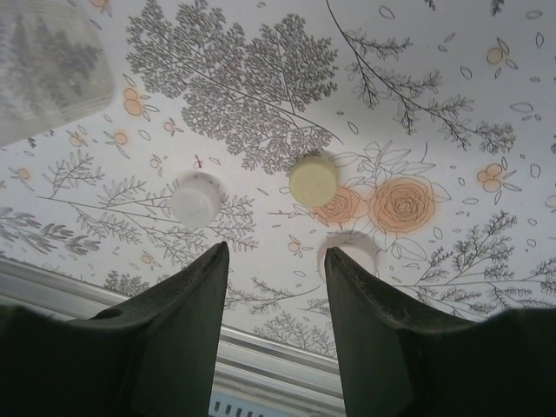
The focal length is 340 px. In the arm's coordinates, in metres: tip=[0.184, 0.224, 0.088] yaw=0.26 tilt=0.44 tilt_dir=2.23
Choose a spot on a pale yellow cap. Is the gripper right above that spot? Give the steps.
Pale yellow cap: at (314, 178)
Going straight down, the gripper lands at: (296, 189)
Gap right in the image ≈ 0.011 m
Gap up in the image ≈ 0.009 m
Image right, in the arm's axes = (cos(yaw), sin(yaw)) = (cos(0.26), sin(0.26)) = (0.966, 0.257)
Image up, in the arm's axes = (-sin(yaw), cos(yaw)) = (-0.257, 0.966)
Move = gap right × image right + gap up × image up = 0.011 × (0.966, 0.257) + 0.009 × (-0.257, 0.966) = (0.008, 0.012) m
New position = tip + move = (0.184, 0.224) + (0.008, 0.012) = (0.192, 0.236) m
Distance to move = √(0.008² + 0.012²) = 0.014 m
Lined up (within 0.02 m)? 0.014 < 0.02, so yes
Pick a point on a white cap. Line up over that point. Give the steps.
White cap: at (195, 203)
Going straight down, the gripper lands at: (296, 189)
Gap right in the image ≈ -0.064 m
Gap up in the image ≈ -0.013 m
Image right, in the arm's axes = (cos(yaw), sin(yaw)) = (cos(0.26), sin(0.26)) = (0.966, 0.257)
Image up, in the arm's axes = (-sin(yaw), cos(yaw)) = (-0.257, 0.966)
Move = gap right × image right + gap up × image up = -0.064 × (0.966, 0.257) + (-0.013) × (-0.257, 0.966) = (-0.058, -0.029) m
New position = tip + move = (0.184, 0.224) + (-0.058, -0.029) = (0.126, 0.195) m
Distance to move = √((-0.058)² + (-0.029)²) = 0.065 m
Lined up before moving (within 0.02 m)? 0.065 ≥ 0.02, so no
